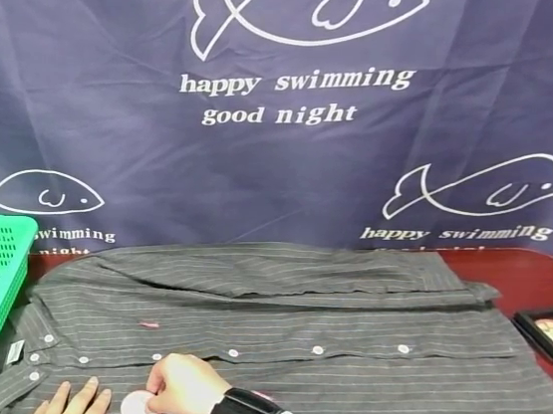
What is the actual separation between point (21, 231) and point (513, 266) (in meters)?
0.741

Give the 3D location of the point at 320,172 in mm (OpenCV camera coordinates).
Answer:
(54, -52, 682)

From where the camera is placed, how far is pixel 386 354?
64.4 centimetres

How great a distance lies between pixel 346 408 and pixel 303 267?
0.231 metres

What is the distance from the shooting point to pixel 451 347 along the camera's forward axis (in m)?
0.664

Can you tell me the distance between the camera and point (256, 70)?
0.557m

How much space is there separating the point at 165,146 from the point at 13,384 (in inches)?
15.43

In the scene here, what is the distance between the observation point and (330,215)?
74.5 cm

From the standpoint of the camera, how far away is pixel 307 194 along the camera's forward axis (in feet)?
2.333

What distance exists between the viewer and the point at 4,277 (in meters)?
0.540

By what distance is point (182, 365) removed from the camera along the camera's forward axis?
0.482m

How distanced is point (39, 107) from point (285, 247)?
43.8 centimetres

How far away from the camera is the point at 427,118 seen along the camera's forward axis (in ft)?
2.089

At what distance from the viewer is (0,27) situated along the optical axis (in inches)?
18.46

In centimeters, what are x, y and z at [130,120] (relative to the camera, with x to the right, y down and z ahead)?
(-18.3, -12.6, 58.5)

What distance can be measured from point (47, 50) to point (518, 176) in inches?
24.70

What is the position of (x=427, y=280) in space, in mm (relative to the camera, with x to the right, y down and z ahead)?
(194, 111, 726)
